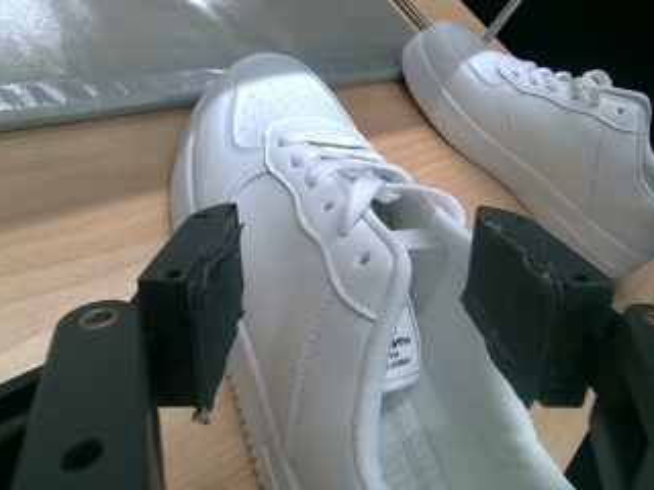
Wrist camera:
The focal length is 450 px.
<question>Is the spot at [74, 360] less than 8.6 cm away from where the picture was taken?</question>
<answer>yes</answer>
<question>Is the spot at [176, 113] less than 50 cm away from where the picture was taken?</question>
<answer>yes</answer>
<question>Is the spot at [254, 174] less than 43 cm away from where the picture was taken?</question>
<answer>yes</answer>
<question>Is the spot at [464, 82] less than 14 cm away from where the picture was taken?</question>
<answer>no</answer>
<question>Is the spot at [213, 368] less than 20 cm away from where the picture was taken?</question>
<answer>yes</answer>
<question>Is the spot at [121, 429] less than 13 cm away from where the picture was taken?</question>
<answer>yes</answer>
